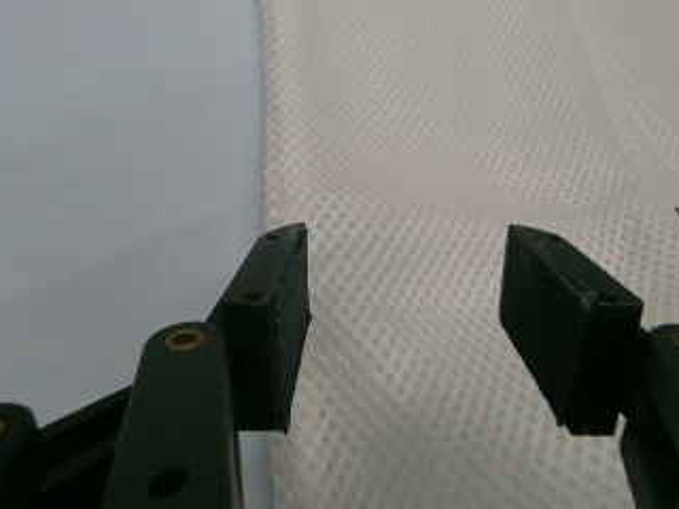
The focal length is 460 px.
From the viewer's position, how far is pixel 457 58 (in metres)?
0.231

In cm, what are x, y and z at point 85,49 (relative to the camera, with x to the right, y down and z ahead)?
(-10.2, -8.2, 18.9)

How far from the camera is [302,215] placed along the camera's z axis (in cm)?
17.3

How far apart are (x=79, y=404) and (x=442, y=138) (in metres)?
0.171

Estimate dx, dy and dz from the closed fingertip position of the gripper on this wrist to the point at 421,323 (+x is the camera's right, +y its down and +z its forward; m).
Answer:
(0.014, 0.023, 0.052)

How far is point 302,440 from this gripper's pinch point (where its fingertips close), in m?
0.064

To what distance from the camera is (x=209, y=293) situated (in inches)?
6.20

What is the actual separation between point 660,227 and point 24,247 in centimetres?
24.7

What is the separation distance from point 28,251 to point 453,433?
0.150 m

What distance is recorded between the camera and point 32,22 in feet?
0.620

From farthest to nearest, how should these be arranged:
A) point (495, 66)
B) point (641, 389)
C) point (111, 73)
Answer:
point (495, 66)
point (111, 73)
point (641, 389)

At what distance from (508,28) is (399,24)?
6.5 cm

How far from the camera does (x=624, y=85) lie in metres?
0.249

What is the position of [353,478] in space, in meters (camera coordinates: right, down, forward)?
(0.004, 0.069, 0.141)

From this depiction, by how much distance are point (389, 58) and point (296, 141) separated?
0.238ft

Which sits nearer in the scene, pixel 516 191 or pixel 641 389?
pixel 641 389

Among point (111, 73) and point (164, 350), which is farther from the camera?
point (111, 73)

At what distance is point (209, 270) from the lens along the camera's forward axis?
6.34 inches

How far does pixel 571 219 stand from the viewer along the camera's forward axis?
7.90 inches

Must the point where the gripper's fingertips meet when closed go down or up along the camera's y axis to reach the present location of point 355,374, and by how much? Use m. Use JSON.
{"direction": "down", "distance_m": 0.037}

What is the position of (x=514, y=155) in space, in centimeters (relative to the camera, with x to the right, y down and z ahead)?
(8.2, -4.6, 21.2)

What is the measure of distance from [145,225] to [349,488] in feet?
0.362

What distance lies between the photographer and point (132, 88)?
0.186 meters

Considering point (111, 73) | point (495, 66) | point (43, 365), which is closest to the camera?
point (43, 365)

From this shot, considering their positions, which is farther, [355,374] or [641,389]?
[355,374]

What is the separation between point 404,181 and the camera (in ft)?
0.626

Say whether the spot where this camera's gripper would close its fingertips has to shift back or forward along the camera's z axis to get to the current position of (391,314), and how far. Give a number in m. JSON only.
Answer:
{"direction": "forward", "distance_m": 0.051}
